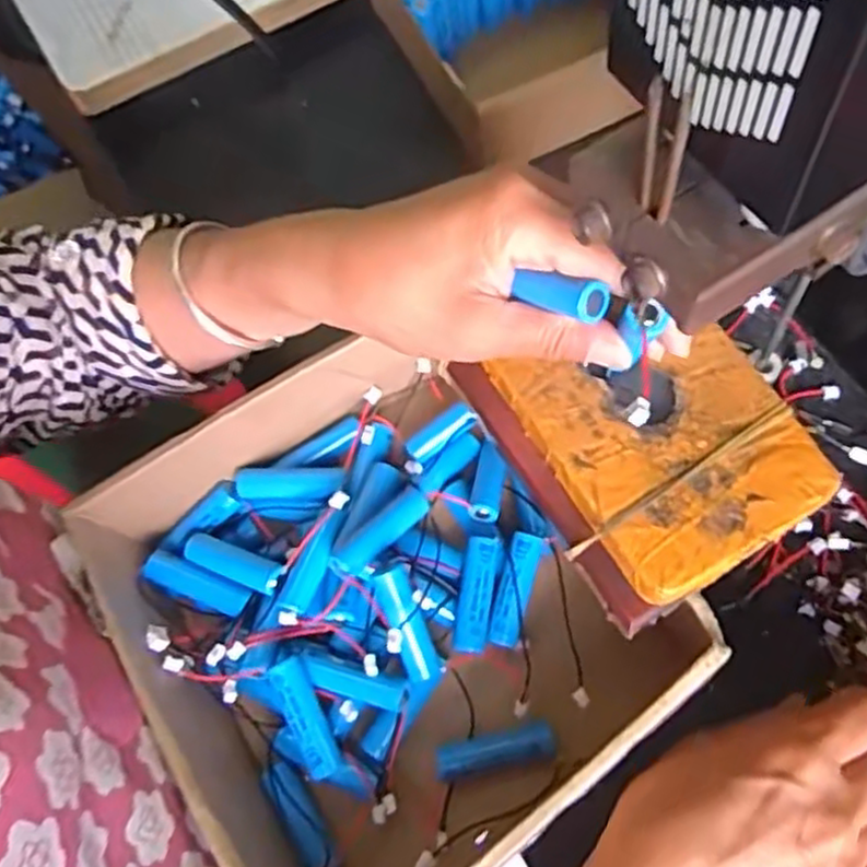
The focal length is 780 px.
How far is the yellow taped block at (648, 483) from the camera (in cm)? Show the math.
Edges: (453, 364), (634, 634)
Physical size ≈ 12.1 cm
Size in the image = sqrt((634 - 453)^2 + (634 - 364)^2) = 325 px
Distance = focal length * physical size / size in the image = 780 * 12.1 / 325 = 29.0 cm
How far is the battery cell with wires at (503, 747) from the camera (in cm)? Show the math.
Edges: (434, 765), (557, 739)
Physical size ≈ 5.2 cm
Size in the image = sqrt((557 - 434)^2 + (765 - 739)^2) = 126 px
Distance = focal length * physical size / size in the image = 780 * 5.2 / 126 = 32.2 cm
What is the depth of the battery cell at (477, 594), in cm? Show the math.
Edges: (487, 535), (465, 655)
Physical size ≈ 5.3 cm
Size in the image = sqrt((487 - 465)^2 + (655 - 535)^2) = 122 px
Distance = focal length * physical size / size in the image = 780 * 5.3 / 122 = 33.9 cm
